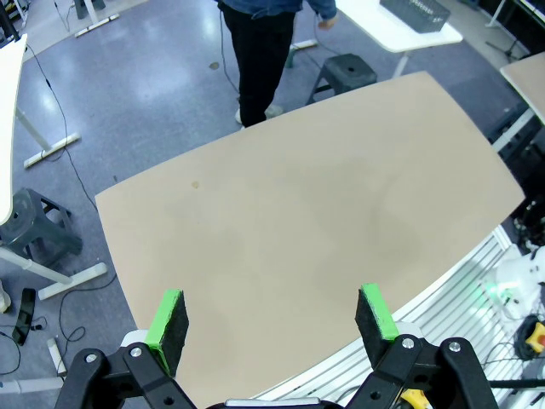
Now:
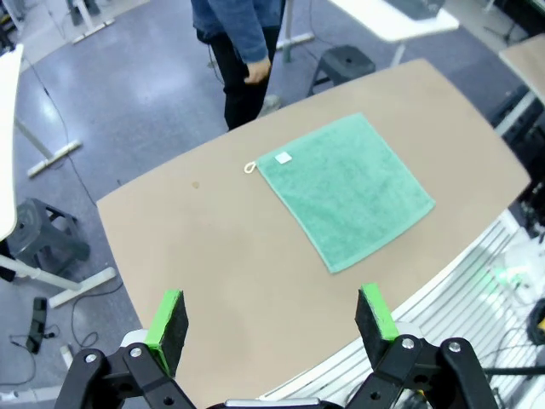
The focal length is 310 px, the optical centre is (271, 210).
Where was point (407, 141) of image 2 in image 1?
[406, 152]
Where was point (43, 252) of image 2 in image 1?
[35, 244]
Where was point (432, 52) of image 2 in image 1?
[434, 65]
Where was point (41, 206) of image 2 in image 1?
[36, 197]
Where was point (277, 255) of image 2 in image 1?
[273, 258]
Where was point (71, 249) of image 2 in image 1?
[64, 242]
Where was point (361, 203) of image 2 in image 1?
[358, 211]
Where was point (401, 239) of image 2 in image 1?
[396, 249]
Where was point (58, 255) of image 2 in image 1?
[50, 247]
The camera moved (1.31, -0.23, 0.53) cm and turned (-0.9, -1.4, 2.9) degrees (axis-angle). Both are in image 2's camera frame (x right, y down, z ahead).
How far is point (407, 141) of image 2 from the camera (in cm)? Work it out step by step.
In image 1: (406, 152)
Lens distortion: too large to triangulate
Depth by eye ~ 81.0 cm
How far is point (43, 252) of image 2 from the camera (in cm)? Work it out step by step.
In image 1: (35, 244)
Lens distortion: too large to triangulate
Depth by eye ~ 152.6 cm
